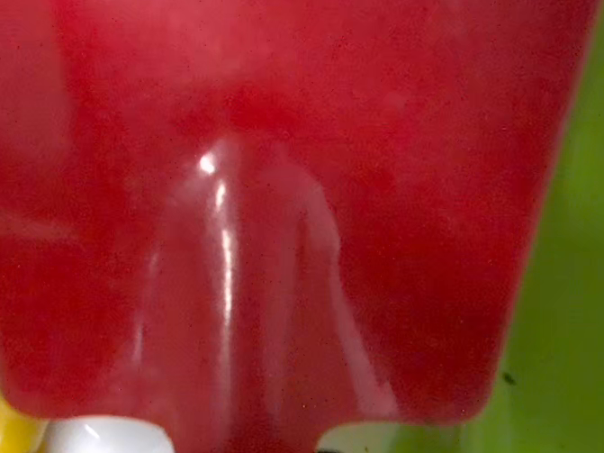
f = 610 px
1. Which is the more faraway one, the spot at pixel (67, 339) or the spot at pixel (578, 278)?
I think the spot at pixel (578, 278).
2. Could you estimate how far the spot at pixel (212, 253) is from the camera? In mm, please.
Roughly 73 millimetres.
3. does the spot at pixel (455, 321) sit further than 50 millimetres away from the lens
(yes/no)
yes
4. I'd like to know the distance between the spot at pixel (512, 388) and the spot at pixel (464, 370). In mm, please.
roughly 25 millimetres
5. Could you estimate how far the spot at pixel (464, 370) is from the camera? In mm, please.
Estimated at 92 millimetres.
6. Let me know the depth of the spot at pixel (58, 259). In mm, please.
The spot at pixel (58, 259) sits about 74 millimetres away.
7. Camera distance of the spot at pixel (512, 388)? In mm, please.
It's 112 millimetres away.
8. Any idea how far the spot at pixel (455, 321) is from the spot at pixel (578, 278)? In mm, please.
~34 millimetres
